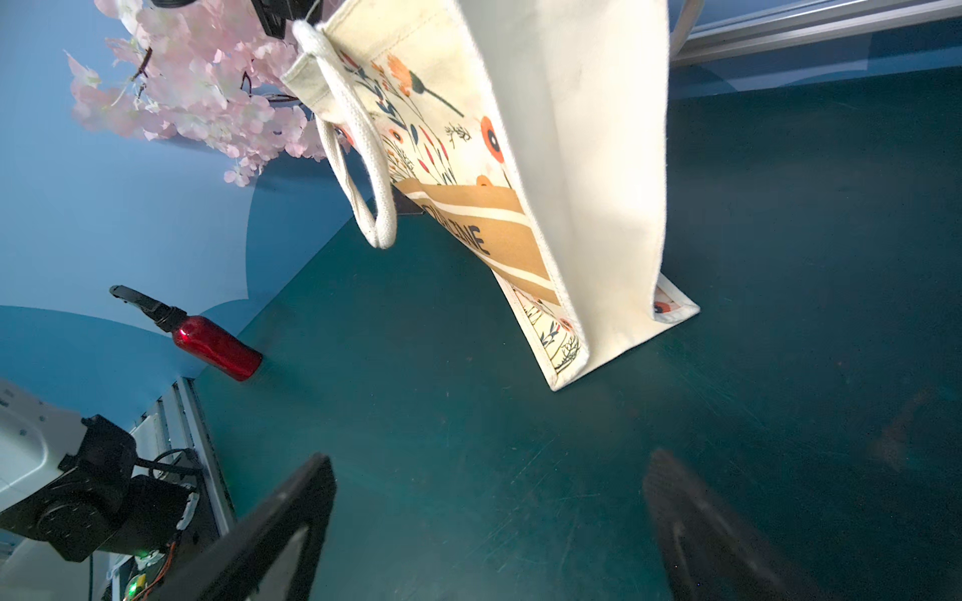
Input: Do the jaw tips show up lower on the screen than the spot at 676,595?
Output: No.
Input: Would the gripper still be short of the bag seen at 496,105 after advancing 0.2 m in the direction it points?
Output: No
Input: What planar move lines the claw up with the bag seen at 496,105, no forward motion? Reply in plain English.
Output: To aim the arm at the bag seen at 496,105, jog it 0.007 m to the right and 0.090 m up.
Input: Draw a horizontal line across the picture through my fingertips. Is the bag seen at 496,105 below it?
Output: No.
